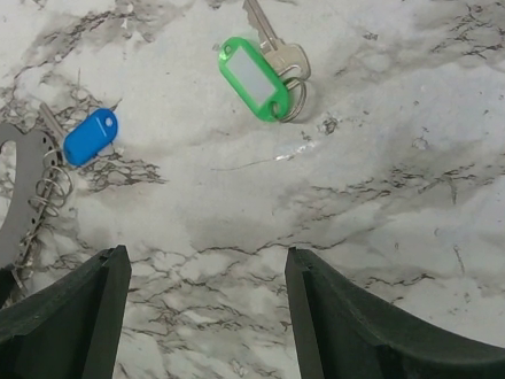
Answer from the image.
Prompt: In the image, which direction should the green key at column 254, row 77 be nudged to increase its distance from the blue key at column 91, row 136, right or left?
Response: right

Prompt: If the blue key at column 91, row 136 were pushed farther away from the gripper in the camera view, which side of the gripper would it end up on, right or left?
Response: left

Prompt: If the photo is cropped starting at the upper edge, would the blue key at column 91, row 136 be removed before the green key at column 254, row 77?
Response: no

